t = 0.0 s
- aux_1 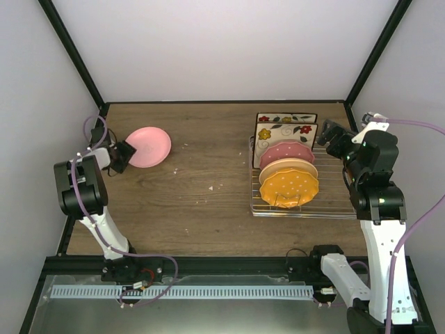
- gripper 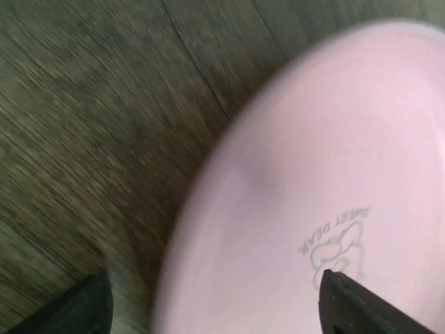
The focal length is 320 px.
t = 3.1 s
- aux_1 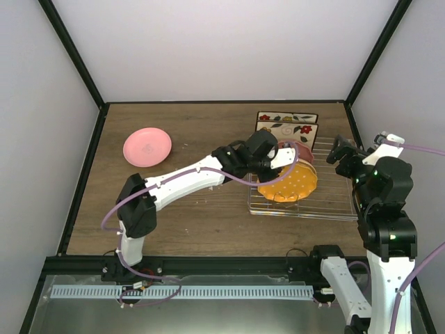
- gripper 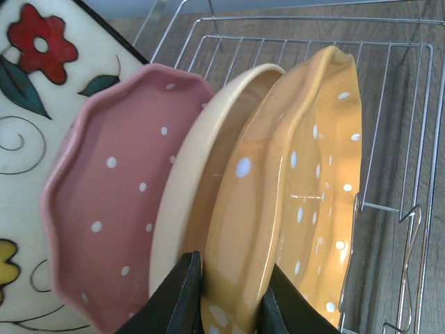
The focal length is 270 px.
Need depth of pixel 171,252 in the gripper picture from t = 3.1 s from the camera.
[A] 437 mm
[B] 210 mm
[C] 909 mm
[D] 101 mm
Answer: D
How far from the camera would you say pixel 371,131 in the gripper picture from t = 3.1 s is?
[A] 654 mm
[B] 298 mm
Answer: B
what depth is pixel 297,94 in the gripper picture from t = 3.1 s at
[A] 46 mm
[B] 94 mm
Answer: B
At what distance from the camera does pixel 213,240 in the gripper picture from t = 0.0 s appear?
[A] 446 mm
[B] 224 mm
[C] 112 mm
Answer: C
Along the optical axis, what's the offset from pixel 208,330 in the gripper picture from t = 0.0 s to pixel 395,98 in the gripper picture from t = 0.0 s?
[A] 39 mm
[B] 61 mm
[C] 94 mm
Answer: A
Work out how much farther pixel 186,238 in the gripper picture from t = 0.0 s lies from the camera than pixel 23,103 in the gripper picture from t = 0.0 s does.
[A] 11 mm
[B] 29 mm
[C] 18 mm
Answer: B
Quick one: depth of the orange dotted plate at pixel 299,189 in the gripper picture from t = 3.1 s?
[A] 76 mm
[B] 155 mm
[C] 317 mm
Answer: B
